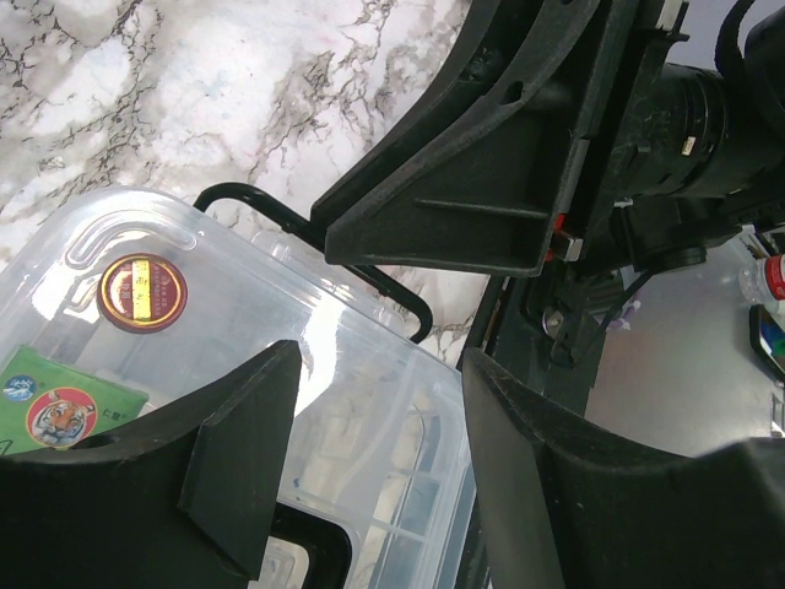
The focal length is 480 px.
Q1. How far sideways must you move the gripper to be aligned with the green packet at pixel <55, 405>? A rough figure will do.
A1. 8 centimetres left

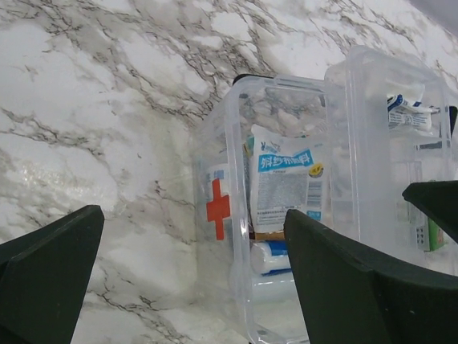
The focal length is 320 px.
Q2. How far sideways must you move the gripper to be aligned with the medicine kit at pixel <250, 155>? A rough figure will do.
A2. 5 centimetres right

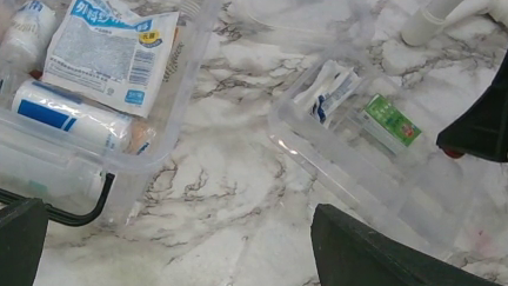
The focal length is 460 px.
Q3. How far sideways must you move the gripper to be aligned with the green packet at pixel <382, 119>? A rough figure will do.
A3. 20 centimetres right

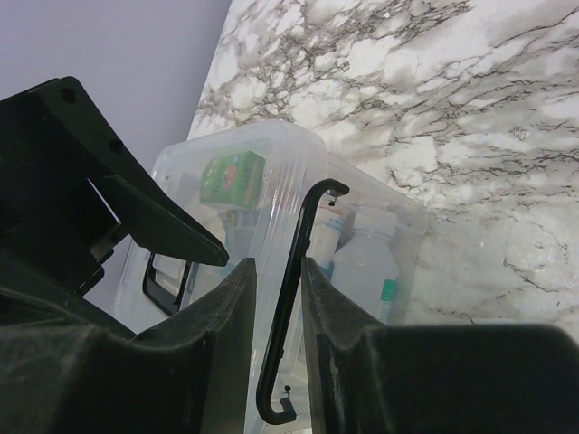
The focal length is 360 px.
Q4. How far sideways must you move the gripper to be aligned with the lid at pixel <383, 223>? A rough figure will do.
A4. 7 centimetres right

